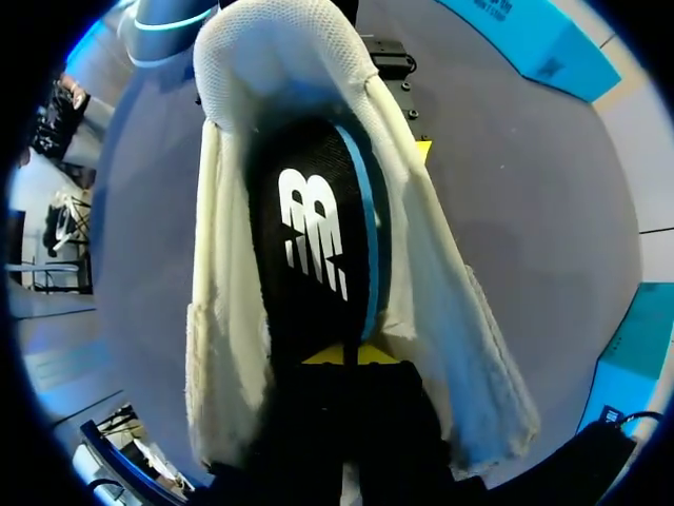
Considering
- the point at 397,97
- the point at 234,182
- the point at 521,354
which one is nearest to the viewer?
the point at 234,182

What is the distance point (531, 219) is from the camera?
14.1 cm

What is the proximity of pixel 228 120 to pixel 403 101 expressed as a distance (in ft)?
0.306

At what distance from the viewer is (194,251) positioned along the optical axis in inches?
5.48

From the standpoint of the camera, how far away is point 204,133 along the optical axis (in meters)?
0.050

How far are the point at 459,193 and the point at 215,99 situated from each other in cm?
15.4

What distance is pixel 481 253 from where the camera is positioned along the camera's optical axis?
0.141m

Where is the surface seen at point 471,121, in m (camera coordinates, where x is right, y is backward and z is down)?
(0.103, -0.144, -0.119)

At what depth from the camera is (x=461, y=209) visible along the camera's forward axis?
142mm

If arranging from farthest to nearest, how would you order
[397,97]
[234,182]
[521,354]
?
1. [521,354]
2. [397,97]
3. [234,182]

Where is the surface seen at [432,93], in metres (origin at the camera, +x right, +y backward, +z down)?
(0.070, -0.145, -0.145)

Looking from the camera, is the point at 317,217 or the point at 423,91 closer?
the point at 317,217

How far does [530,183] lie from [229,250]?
0.224m

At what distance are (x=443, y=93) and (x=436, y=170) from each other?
8.8cm

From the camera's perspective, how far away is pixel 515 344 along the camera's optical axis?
13.8 cm

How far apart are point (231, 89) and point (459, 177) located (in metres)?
0.152

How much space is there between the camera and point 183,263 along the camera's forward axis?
0.139 metres

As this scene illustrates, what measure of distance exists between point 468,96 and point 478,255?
15.2 cm

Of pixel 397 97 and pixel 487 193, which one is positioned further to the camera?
pixel 487 193

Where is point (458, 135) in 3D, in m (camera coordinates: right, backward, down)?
(0.086, -0.144, -0.100)

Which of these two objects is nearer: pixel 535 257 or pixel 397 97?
pixel 397 97

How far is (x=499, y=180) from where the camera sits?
14.2cm

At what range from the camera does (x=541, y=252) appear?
14.1cm
